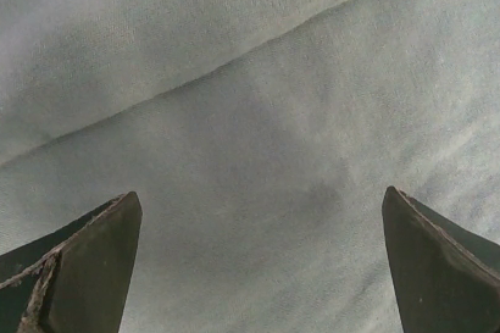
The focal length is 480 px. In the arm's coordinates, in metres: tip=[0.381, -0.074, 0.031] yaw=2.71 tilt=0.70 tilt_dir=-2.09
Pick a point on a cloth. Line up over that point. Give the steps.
Cloth: pixel (253, 39)
Going straight down, the gripper lands at: (255, 186)
Offset right in the picture ≈ -0.001 m
Offset up in the picture ≈ 0.050 m
Picture right, in the arm's axes = (cos(yaw), sin(yaw)) = (cos(2.71), sin(2.71)) = (-0.908, 0.418)
Picture up, in the arm's axes = (-sin(yaw), cos(yaw)) = (-0.418, -0.908)
Move = offset right × picture right + offset up × picture up = -0.001 × (-0.908, 0.418) + 0.050 × (-0.418, -0.908) = (-0.020, -0.046) m
Target = tip + move = (0.381, -0.074) + (-0.020, -0.046) = (0.361, -0.120) m
Length of the move = √((-0.020)² + (-0.046)²) = 0.050 m
Lined up before the move (within 0.02 m)? 0.050 ≥ 0.02, so no
